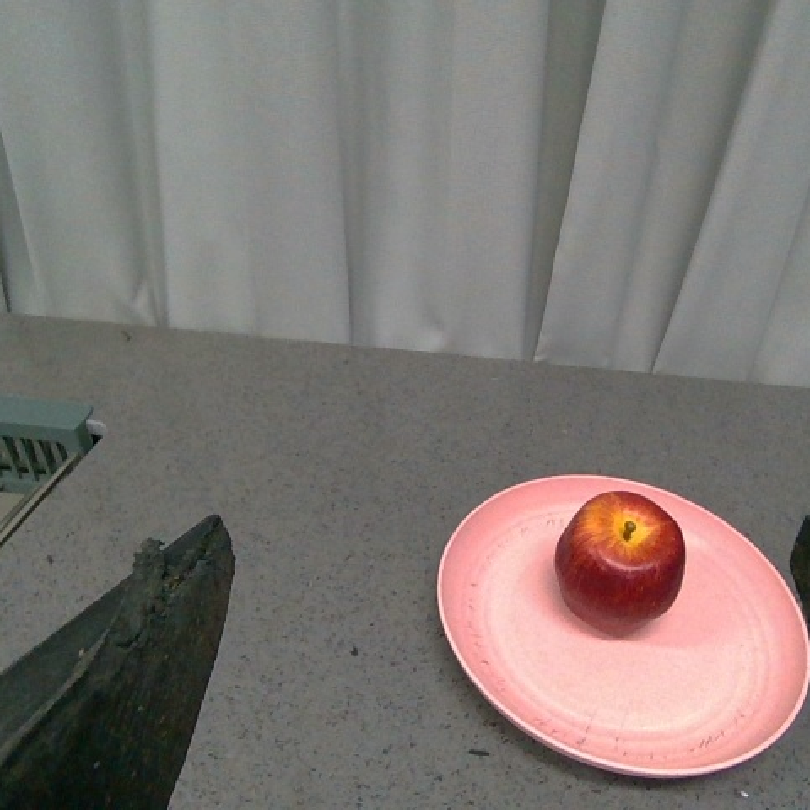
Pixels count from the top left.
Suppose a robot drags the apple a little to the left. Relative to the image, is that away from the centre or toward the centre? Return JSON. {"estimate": "toward the centre"}
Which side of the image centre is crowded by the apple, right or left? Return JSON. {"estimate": "right"}
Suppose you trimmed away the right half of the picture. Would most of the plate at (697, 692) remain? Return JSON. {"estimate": "no"}
